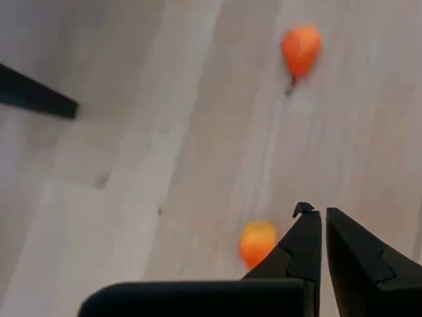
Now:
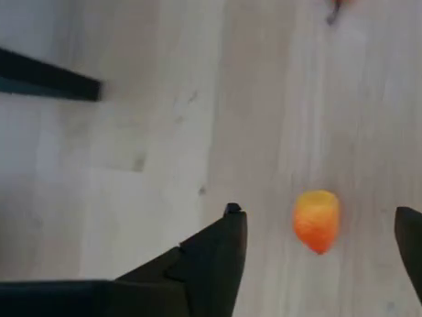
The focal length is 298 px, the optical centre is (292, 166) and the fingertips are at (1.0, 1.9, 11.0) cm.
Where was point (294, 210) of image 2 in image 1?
[239, 235]
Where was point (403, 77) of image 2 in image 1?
[335, 141]
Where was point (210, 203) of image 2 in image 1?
[164, 224]
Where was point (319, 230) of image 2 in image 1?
[260, 252]
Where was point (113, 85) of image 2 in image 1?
[88, 108]
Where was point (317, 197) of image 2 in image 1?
[260, 226]
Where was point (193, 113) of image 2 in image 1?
[162, 144]
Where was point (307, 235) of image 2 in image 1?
[248, 255]
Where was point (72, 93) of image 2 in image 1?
[52, 110]
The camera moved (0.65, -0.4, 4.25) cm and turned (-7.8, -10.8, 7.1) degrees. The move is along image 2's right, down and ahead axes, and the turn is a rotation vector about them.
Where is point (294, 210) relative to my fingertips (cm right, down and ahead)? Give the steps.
In image 1: (239, 235)
Lens distortion: small
Without the rotation = (239, 235) rotated by (7.8, 10.8, -7.1) degrees = (302, 195)
Shift in y = 195 - 210 = -15 px
Pixels from centre = 195 - 166 = 29 px
Depth = (focal length · move down - pixels from centre · move ahead) / shift = (298 · (-0.4) - 29 · 4.25) / (-15) = (-119.2 - 123.25) / (-15) = -242.45 / (-15) = 16.2 cm
Right of the camera = (x - centre x) · depth / focal length = (294 - 292) · 16.2 / 298 = 0.1 cm
Down from the camera = (y - centre y) · depth / focal length = (210 - 166) · 16.2 / 298 = 2.4 cm
Offset = (right, down, depth) - fingertips = (0.1, 2.4, 16.2) - (1.0, 1.9, 11.0) = (-0.9, 0.5, 5.2) cm
Would the fingertips close on that exact spot? no
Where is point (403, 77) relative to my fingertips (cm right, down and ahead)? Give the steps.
In image 1: (335, 141)
Lens distortion: small
Without the rotation = (335, 141) rotated by (7.8, 10.8, -7.1) degrees = (390, 88)
Shift in x = 390 - 403 = -13 px
Pixels from centre = 390 - 292 = 98 px
Depth = (focal length · move right - pixels from centre · move ahead) / shift = (298 · 0.65 - 98 · 4.25) / (-13) = (193.7 - 416.5) / (-13) = -222.8 / (-13) = 17.1 cm
Right of the camera = (x - centre x) · depth / focal length = (403 - 292) · 17.1 / 298 = 6.4 cm
Down from the camera = (y - centre y) · depth / focal length = (77 - 166) · 17.1 / 298 = -5.1 cm
Offset = (right, down, depth) - fingertips = (6.4, -5.1, 17.1) - (1.0, 1.9, 11.0) = (5.4, -7.0, 6.1) cm
Would the fingertips close on that exact spot? no
